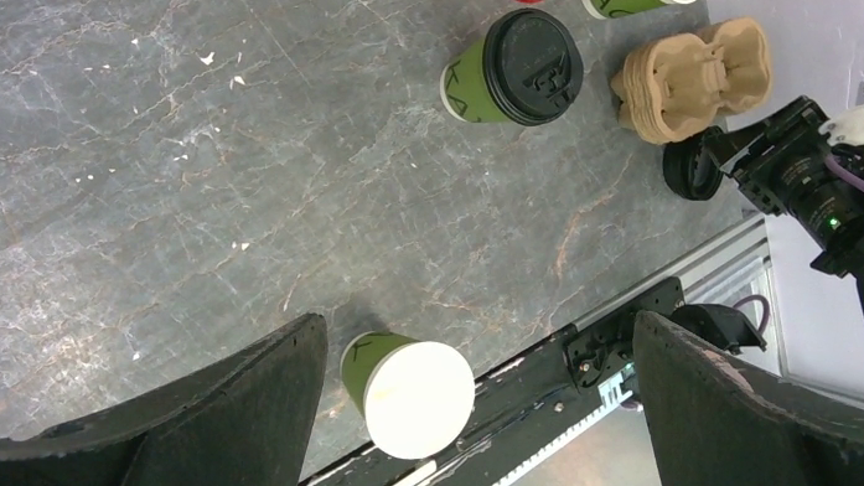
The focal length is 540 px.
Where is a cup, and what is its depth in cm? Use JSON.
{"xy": [408, 382], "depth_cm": 39.0}
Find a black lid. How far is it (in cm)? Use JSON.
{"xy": [532, 60], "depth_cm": 41.4}
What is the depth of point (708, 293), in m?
0.743
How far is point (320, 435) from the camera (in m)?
0.473
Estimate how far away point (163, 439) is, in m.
0.073
